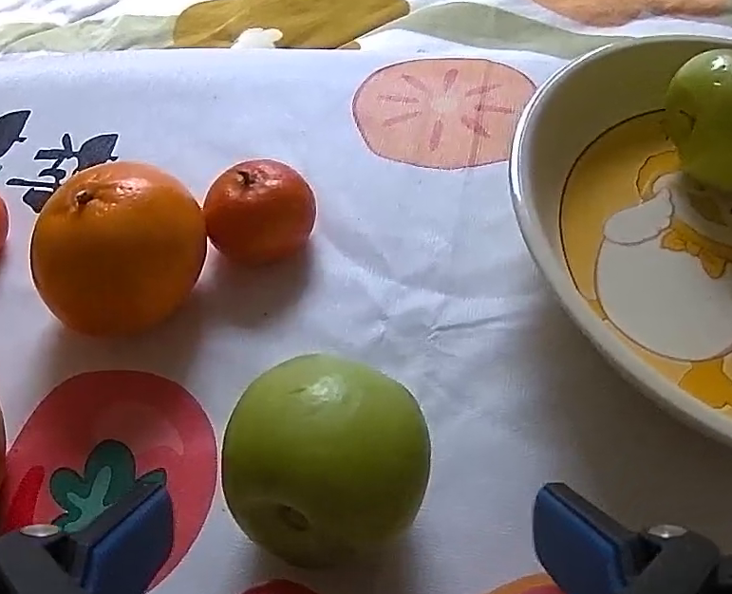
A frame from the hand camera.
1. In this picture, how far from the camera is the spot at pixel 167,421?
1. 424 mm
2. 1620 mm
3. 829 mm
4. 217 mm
4. 217 mm
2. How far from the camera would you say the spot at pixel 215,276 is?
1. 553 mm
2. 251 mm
2. 251 mm
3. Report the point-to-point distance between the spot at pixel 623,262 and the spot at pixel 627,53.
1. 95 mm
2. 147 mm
1. 95 mm
